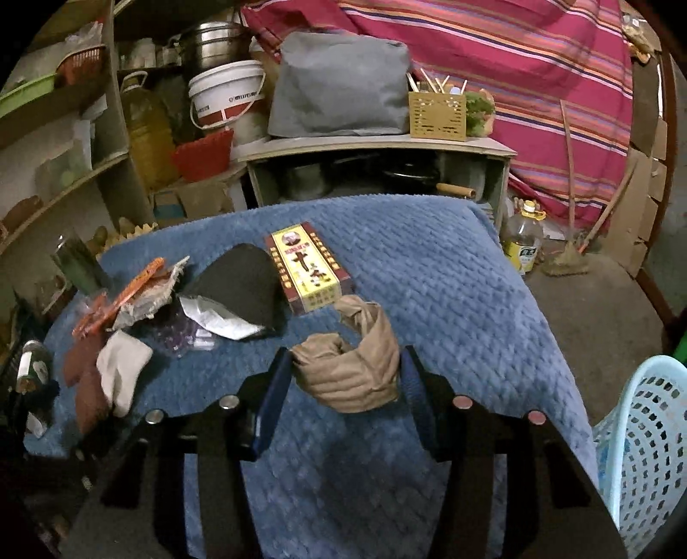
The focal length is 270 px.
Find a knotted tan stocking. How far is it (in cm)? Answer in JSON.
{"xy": [352, 370], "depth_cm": 10.2}
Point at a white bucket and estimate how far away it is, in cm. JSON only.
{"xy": [227, 95], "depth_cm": 65.9}
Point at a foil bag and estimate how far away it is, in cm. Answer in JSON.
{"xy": [236, 288], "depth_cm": 19.7}
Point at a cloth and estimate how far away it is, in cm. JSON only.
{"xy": [451, 280], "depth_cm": 23.4}
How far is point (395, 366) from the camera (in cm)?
10.8
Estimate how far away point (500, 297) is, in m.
0.21
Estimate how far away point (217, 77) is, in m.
0.60
